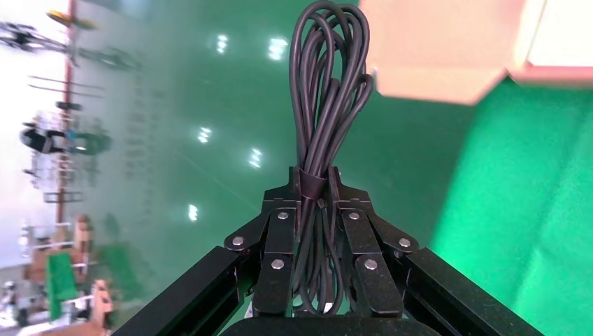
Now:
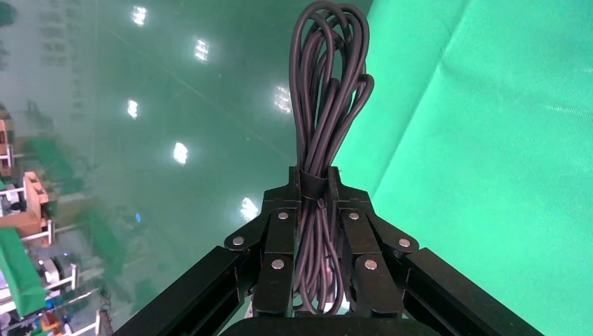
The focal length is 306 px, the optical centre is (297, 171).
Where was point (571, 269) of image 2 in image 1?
out of view
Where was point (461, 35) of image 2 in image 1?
[560, 221]
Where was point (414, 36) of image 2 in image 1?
[505, 218]
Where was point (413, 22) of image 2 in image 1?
[502, 205]
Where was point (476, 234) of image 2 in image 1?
out of view
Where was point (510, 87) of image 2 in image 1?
out of view
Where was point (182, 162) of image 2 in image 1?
hidden
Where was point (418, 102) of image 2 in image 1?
[523, 282]
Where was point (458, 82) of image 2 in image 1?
[568, 267]
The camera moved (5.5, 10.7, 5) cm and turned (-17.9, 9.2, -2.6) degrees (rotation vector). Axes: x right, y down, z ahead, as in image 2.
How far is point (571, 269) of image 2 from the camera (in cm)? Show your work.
Same point in image 1: out of view, so can't triangulate
Estimated depth ~ 32.8 cm
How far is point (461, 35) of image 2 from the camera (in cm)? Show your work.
Same point in image 1: (560, 221)
Lens distortion: small
Without the rotation = (560, 221) rotated by (17.9, -9.2, 2.6) degrees = (483, 134)
Shift in y = 134 - 35 = 99 px
Pixels from centre = 134 - 171 = -37 px
Depth = (focal length * move down - pixels from centre * move ahead) / shift = (306 * 10.7 - (-37) * 5) / 99 = (3274.2 - (-185)) / 99 = 3459.2 / 99 = 34.9 cm
